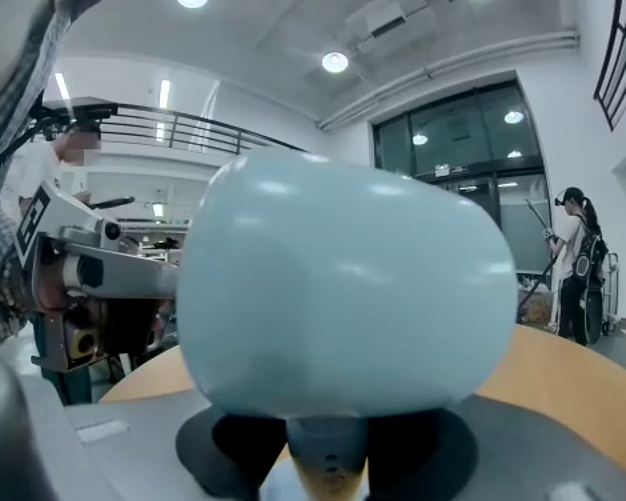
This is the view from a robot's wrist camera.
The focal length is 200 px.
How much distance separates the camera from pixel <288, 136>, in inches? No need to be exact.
112 inches from the camera.
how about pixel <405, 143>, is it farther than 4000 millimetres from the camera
nope
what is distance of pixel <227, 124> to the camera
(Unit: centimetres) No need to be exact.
Roughly 221 centimetres.
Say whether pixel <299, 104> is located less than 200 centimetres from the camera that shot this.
nope
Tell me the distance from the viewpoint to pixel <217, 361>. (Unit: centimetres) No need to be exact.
Approximately 9 centimetres.
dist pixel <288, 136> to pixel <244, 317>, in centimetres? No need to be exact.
Somewhere around 328 centimetres.
